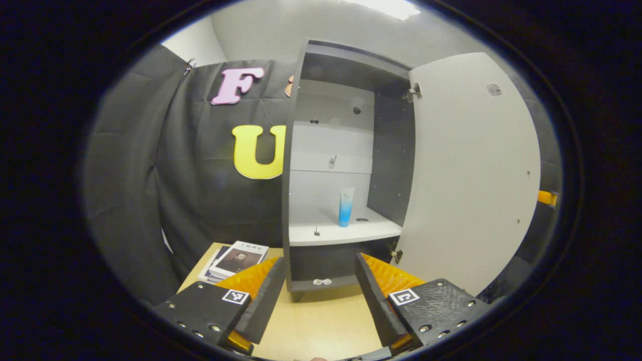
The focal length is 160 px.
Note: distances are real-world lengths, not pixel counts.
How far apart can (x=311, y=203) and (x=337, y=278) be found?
1.181 feet

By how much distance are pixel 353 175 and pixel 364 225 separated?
0.922 feet

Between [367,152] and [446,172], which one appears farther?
[367,152]

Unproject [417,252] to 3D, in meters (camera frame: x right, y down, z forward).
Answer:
(0.294, 0.242, 0.381)

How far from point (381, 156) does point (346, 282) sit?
0.575m

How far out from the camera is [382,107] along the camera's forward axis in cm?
59.9

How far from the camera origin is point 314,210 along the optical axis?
24.88 inches

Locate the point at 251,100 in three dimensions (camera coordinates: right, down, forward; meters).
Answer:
(-0.408, -0.551, 0.762)

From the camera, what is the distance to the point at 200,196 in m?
0.732

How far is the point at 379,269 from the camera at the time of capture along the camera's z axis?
0.112 metres

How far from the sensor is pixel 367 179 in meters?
0.723

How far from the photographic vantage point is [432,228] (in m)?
0.343

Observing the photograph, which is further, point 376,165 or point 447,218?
point 376,165

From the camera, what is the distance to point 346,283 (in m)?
0.442

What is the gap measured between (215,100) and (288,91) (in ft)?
1.505

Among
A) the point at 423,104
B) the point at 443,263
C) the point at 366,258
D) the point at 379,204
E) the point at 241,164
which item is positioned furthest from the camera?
the point at 241,164

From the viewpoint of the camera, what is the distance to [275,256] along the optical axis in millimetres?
776

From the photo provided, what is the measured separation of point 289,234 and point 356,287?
45.4 centimetres

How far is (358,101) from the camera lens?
65.1 centimetres

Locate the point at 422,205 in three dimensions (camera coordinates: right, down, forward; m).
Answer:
(0.296, 0.073, 0.396)

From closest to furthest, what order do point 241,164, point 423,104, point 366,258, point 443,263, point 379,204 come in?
1. point 366,258
2. point 443,263
3. point 423,104
4. point 379,204
5. point 241,164

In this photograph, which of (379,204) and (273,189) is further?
(273,189)

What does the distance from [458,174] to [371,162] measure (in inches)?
18.04
